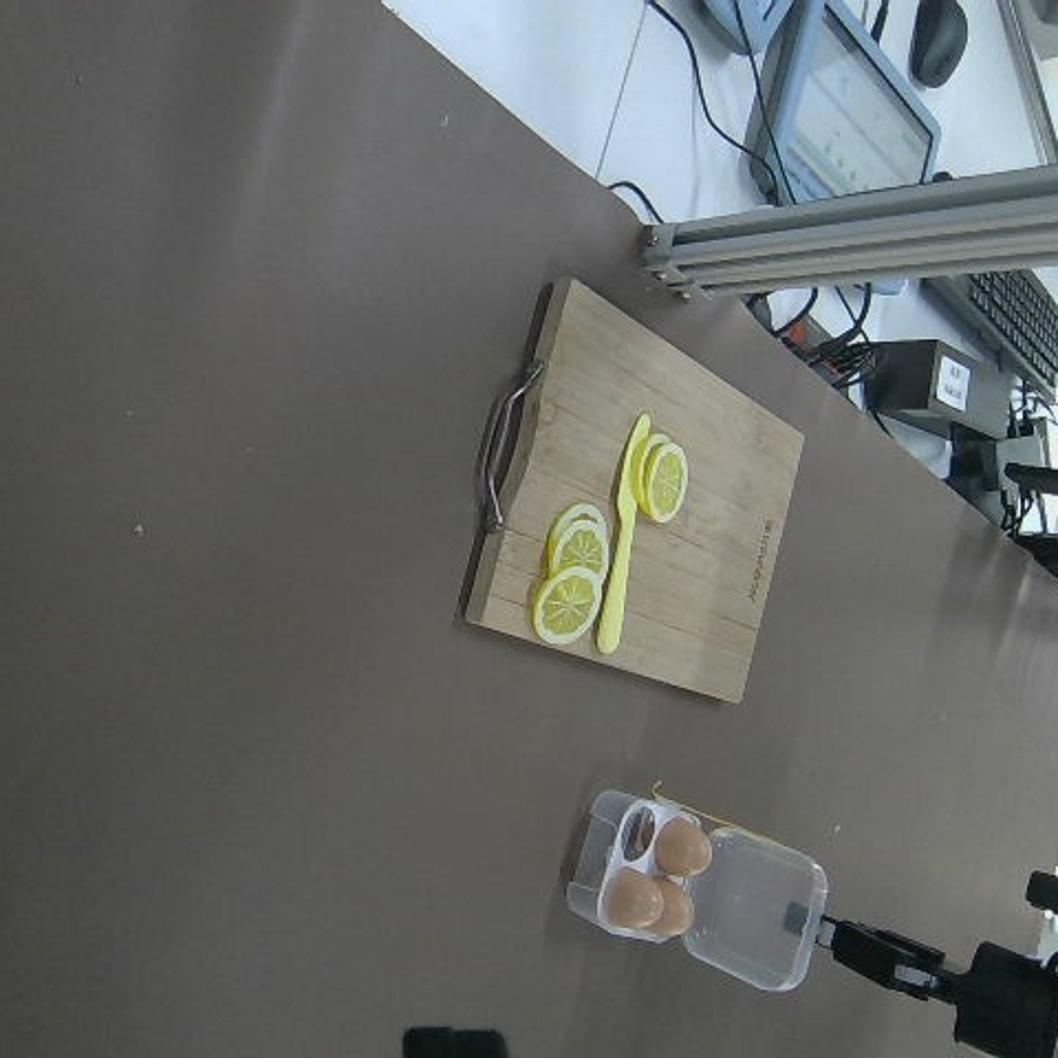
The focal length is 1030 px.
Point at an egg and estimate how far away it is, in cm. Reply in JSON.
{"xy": [682, 847], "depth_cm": 77.3}
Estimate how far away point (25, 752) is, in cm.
49.1
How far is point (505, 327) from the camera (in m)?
0.664
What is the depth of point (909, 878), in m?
1.152
